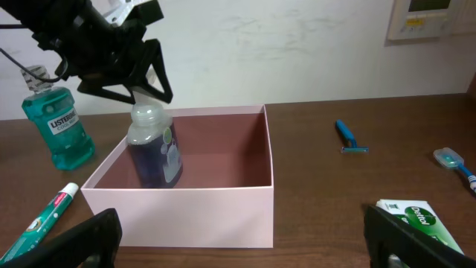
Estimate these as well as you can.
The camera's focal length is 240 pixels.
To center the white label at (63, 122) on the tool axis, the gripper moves 11.5in left and 3.1in down.
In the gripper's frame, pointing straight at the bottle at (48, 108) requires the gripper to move down.
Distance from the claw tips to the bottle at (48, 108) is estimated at 16.6in.
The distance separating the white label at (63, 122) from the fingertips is 16.7in.
